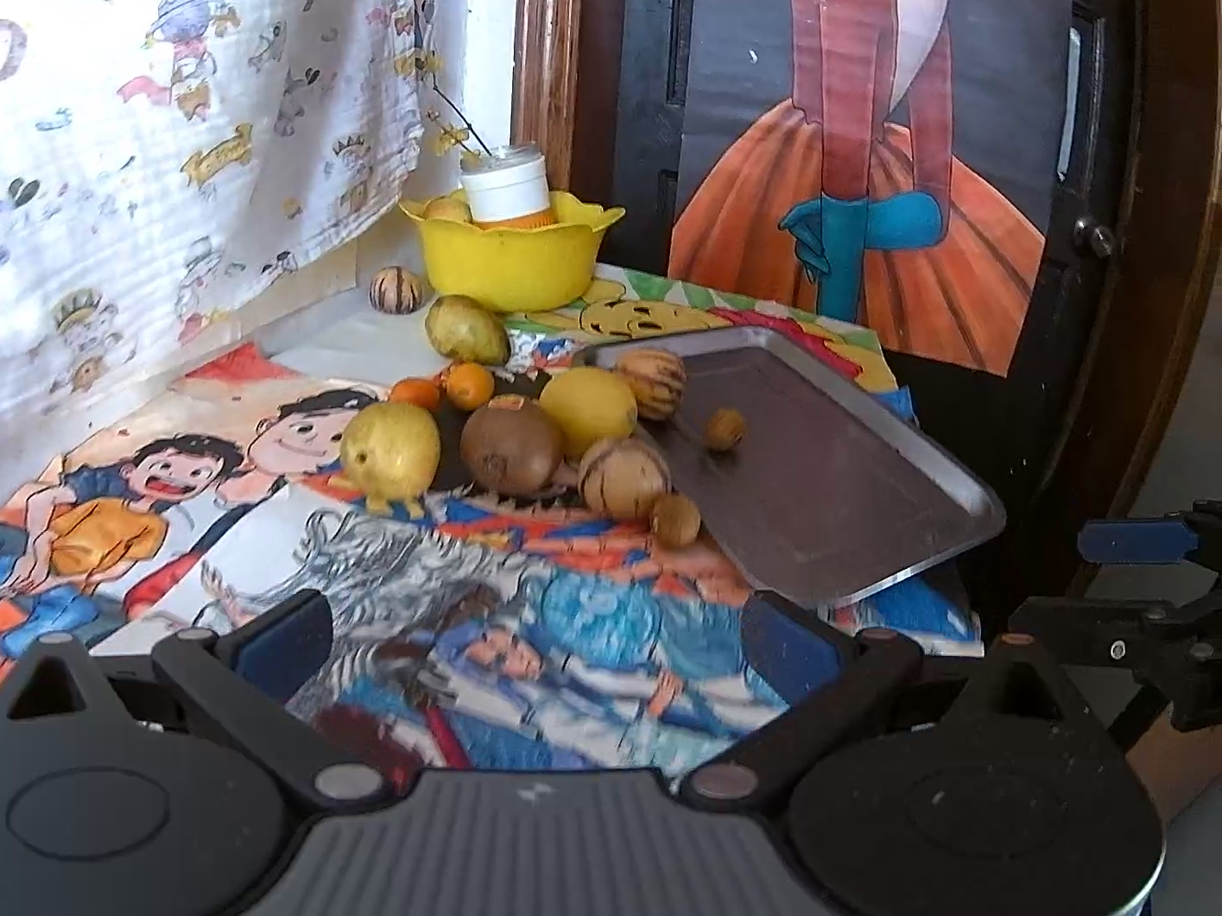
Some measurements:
Prompt: Quick check: how far is the printed cloth near <130, 88> from the striped fruit near <653, 373>?
[A] 61 cm [B] 36 cm [C] 22 cm [D] 13 cm
Response: B

Prompt: Quick check: how far is the yellow bowl near <519, 268> from the round yellow fruit near <389, 451>?
[A] 30 cm [B] 46 cm
Response: A

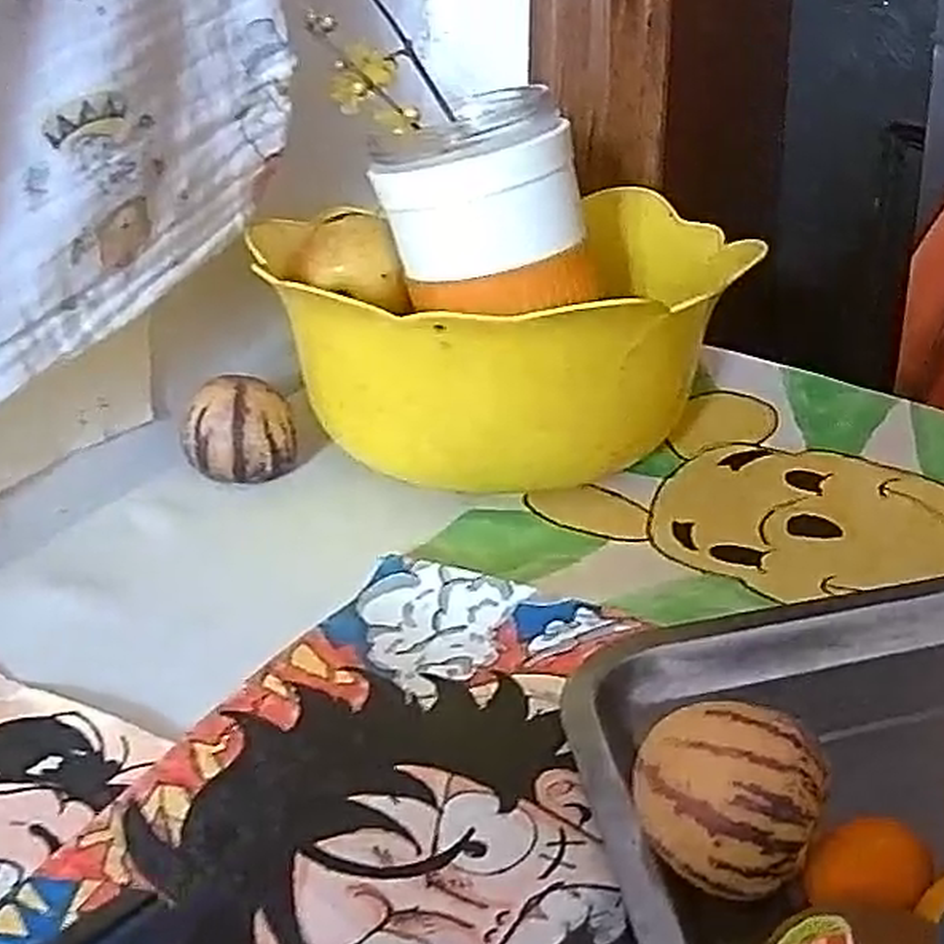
Prompt: Quick check: how far is the yellow bowl near <480, 404> from the small striped fruit near <727, 778>?
[A] 21 cm [B] 10 cm [C] 7 cm [D] 15 cm
Response: A

